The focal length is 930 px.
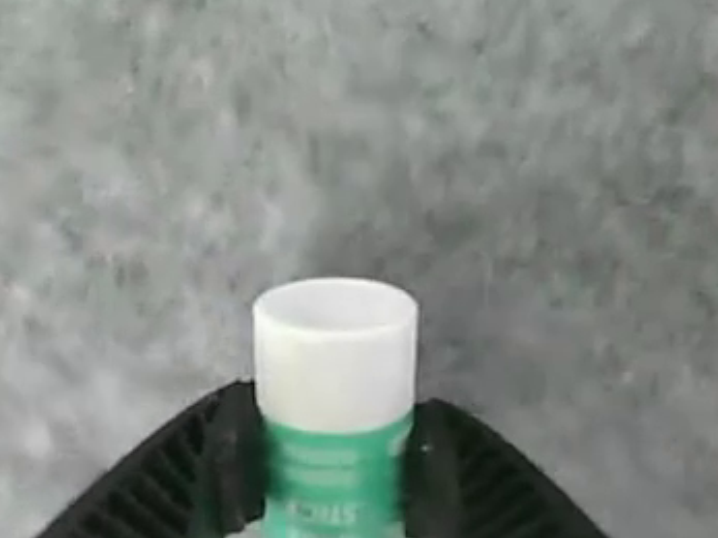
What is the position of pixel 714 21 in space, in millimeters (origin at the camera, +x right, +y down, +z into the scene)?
(47, -32, 121)

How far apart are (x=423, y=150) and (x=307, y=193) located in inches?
0.67

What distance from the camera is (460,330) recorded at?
13.5 cm

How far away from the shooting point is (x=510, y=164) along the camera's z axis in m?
0.127

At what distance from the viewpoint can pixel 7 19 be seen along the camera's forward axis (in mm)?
122

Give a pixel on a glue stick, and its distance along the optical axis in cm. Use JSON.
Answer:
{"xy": [334, 501], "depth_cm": 11.7}

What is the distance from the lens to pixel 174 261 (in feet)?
0.433

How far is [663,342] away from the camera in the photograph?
13.6 centimetres

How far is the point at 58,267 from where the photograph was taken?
0.132 metres

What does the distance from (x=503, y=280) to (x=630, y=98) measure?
3.0 cm

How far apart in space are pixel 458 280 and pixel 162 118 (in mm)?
46

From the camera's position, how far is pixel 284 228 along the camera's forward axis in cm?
13.0

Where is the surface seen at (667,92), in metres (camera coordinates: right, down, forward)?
(0.041, -0.024, 0.124)

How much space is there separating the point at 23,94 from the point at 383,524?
0.241 ft

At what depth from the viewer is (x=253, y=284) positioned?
13.3cm
